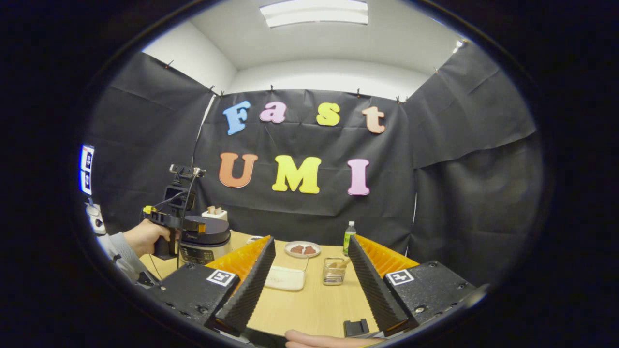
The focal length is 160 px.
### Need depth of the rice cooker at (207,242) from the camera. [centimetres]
36.1 centimetres

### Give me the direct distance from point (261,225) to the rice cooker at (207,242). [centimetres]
74.5 centimetres

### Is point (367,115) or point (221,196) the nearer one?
Point (221,196)

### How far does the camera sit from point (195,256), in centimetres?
31.9 centimetres

